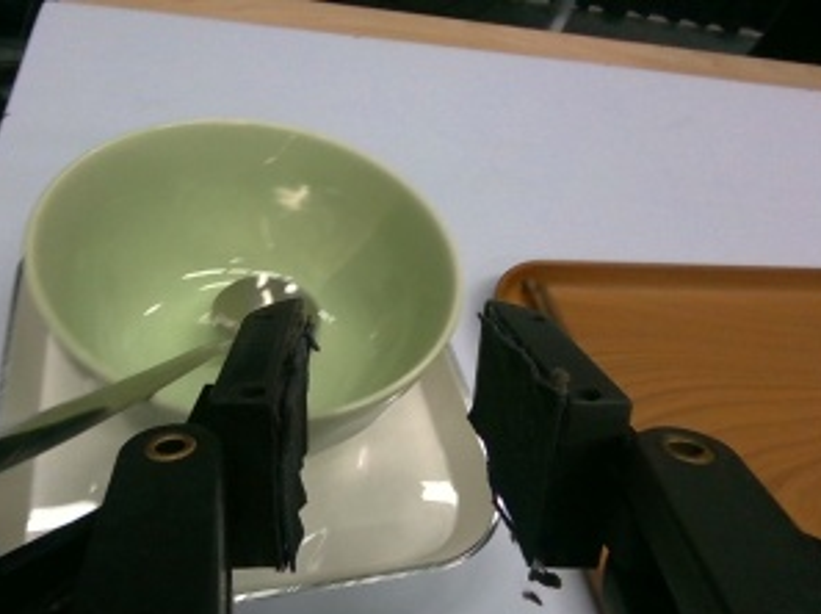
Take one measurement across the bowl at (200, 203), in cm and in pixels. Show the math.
Real span ~ 11.7 cm
Edges: (38, 204), (450, 331)
Span in the image = sqrt((450 - 38)**2 + (331 - 204)**2) = 431 px
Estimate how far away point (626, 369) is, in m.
0.25
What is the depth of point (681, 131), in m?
0.41
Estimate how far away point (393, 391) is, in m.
0.14
